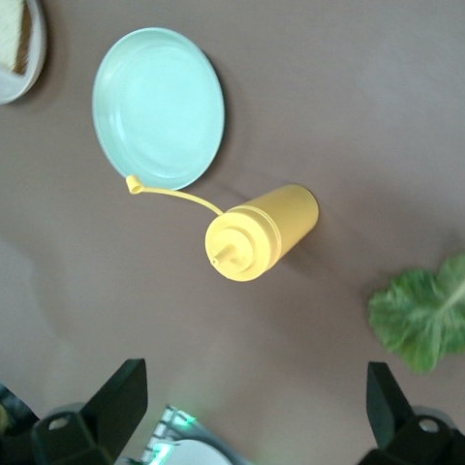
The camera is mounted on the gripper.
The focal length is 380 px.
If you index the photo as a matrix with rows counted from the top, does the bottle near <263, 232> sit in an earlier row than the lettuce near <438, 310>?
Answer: Yes.
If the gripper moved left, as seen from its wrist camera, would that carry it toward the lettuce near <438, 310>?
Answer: No.
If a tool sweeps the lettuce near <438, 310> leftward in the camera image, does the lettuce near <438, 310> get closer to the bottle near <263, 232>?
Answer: Yes.
